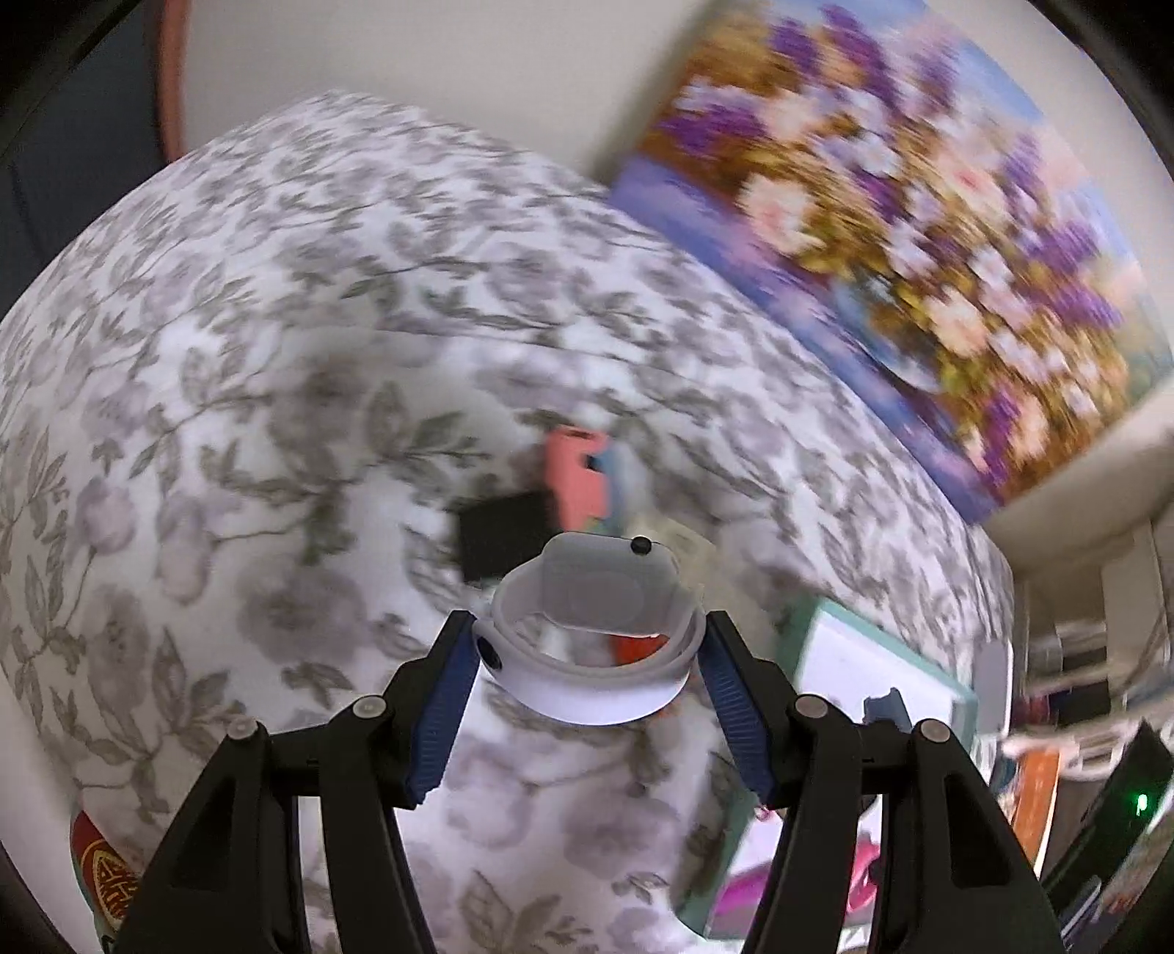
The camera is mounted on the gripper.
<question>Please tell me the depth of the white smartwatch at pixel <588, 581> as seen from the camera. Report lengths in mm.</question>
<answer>124 millimetres</answer>
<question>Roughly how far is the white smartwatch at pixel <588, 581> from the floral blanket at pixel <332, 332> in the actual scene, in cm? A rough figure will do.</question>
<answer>24 centimetres</answer>
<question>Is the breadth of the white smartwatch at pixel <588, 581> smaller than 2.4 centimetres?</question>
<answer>no</answer>
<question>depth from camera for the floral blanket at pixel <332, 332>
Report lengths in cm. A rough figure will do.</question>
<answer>24 centimetres</answer>
